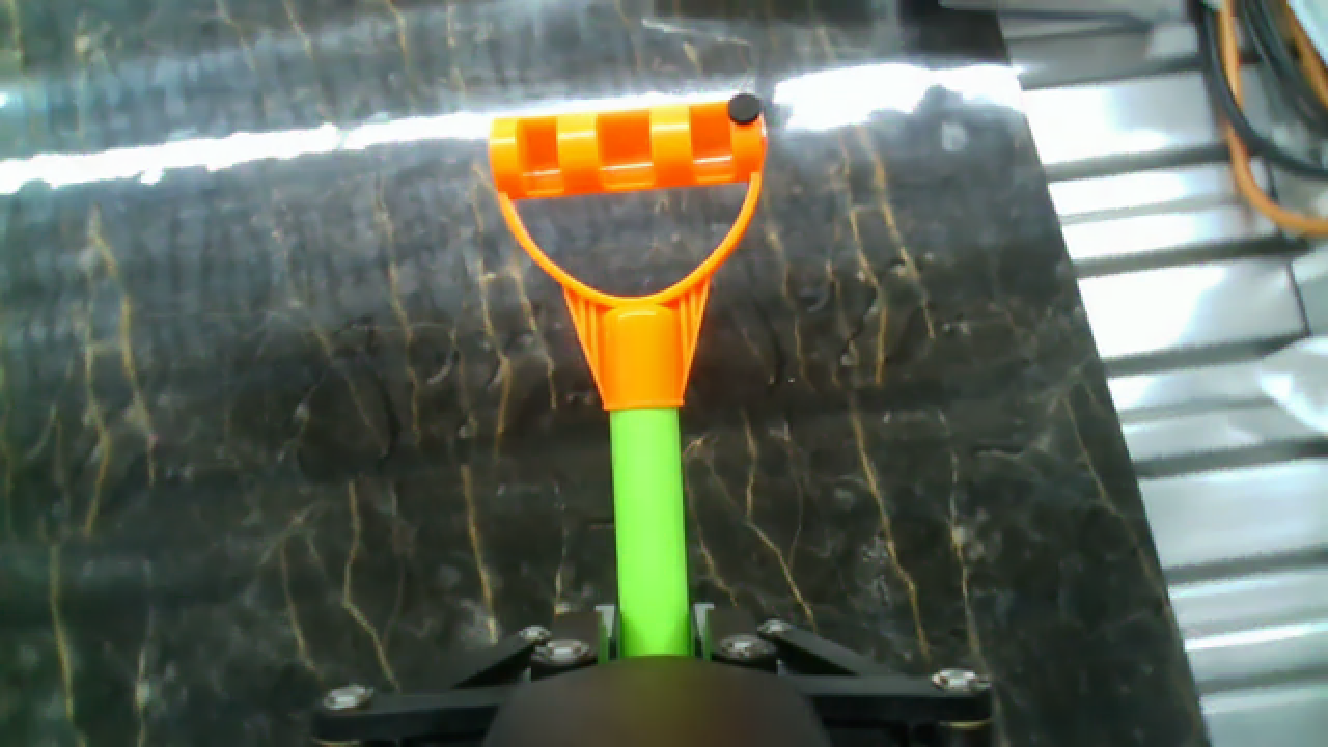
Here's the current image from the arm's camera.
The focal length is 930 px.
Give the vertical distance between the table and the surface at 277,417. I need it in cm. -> 0
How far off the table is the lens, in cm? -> 35
